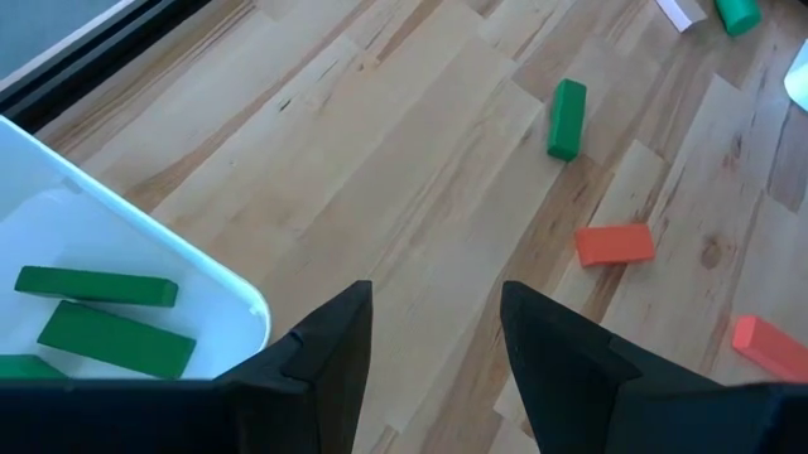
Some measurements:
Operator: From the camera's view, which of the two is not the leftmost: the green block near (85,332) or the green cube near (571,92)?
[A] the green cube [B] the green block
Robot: [A] the green cube
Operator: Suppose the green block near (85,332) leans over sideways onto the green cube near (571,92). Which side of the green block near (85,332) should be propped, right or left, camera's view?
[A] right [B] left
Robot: [A] right
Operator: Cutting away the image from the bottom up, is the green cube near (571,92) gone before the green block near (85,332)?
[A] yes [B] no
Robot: [B] no
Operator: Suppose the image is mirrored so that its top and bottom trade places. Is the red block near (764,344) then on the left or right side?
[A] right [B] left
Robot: [A] right
